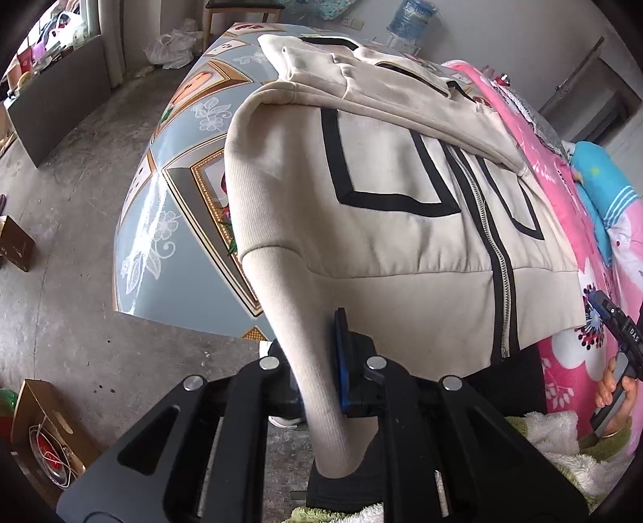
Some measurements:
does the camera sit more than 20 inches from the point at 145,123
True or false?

True.

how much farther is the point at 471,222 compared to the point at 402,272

Approximately 1.8 inches.

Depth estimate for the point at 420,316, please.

Approximately 6.1 inches.

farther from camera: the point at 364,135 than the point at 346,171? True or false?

True.

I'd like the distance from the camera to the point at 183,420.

Approximately 1.8 inches.

